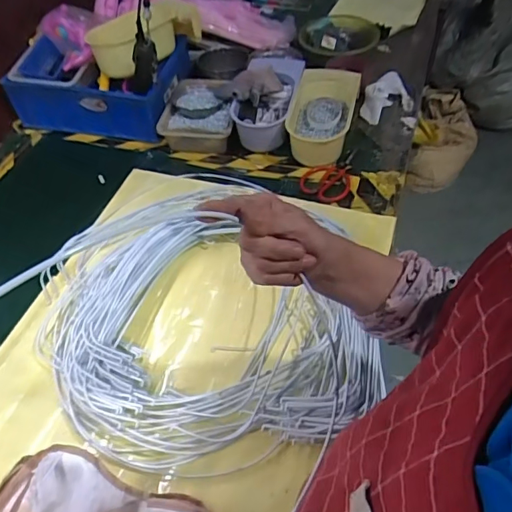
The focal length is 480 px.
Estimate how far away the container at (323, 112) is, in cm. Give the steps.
Edge pixels: (332, 69), (306, 166)
Physical size ≈ 23.5 cm
Apparent size = √((332 − 306)² + (166 − 69)²) = 100 px
Depth = focal length × physical size / apparent size = 480 × 23.5 / 100 = 112.8 cm
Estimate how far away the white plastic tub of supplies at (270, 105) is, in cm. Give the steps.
Edge pixels: (277, 57), (250, 151)
Physical size ≈ 24.2 cm
Apparent size = √((277 − 250)² + (151 − 57)²) = 98 px
Depth = focal length × physical size / apparent size = 480 × 24.2 / 98 = 118.5 cm
